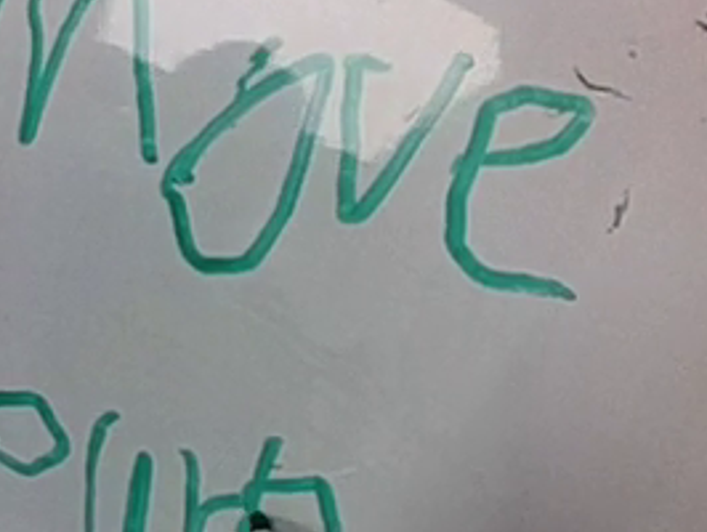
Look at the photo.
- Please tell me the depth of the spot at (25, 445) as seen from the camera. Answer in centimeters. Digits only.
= 13.8
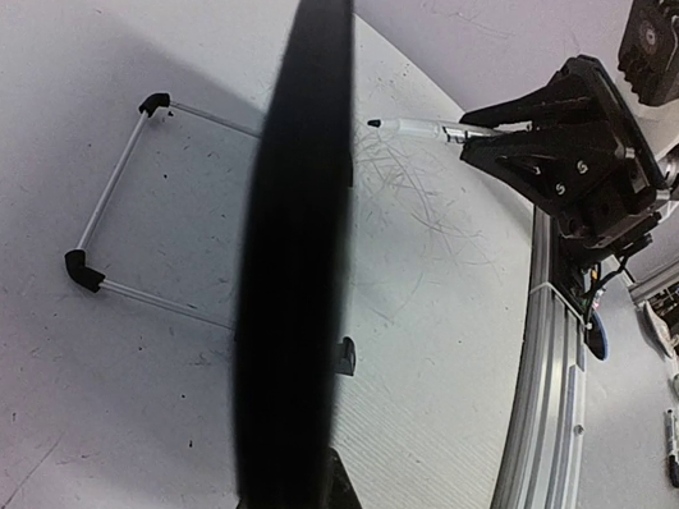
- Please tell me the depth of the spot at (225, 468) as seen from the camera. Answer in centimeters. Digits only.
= 19.7
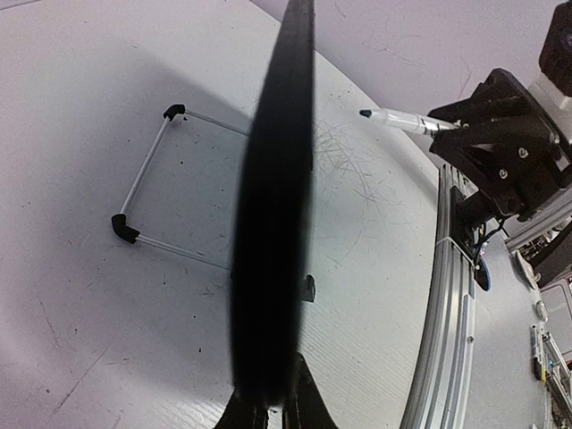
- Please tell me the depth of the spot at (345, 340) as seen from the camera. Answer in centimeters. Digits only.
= 26.5
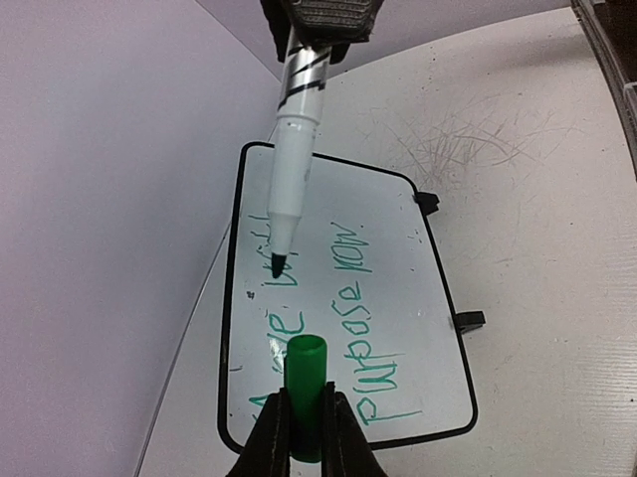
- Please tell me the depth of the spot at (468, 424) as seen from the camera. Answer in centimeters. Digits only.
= 23.0
